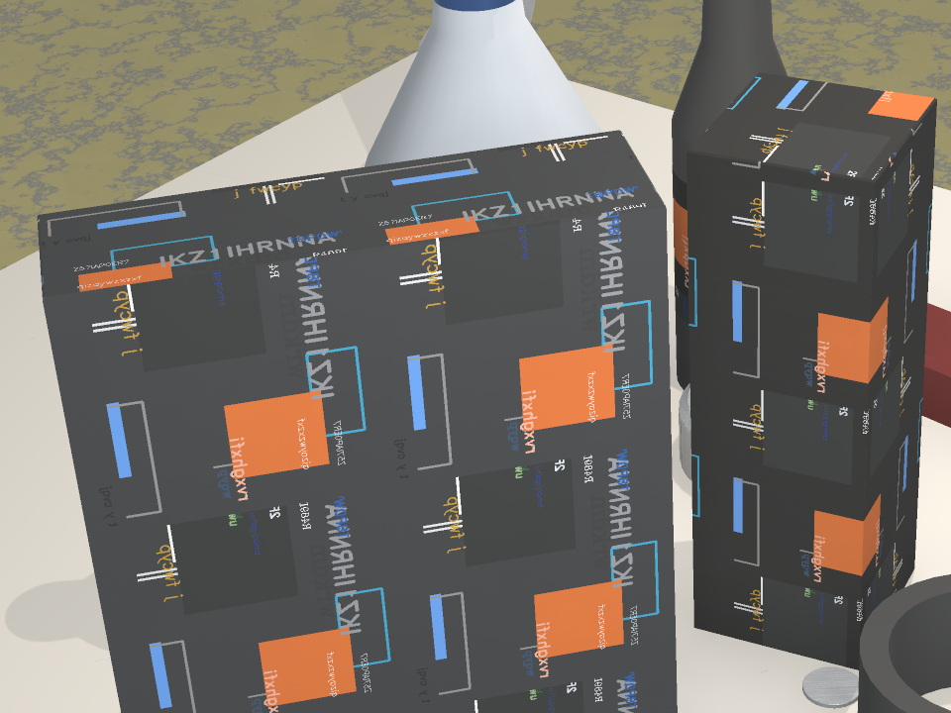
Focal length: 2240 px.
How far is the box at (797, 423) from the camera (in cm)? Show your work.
Real size ≈ 23.2 cm
Endpoints: (786, 650), (814, 80)
Size in the image = √((814 − 786)² + (650 − 80)²) = 571 px
Depth = focal length × real size ÷ size in the image = 2240 × 23.2 ÷ 571 = 91.0 cm
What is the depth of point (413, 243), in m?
0.671
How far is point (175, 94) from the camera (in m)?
2.993
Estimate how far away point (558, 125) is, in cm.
76.5
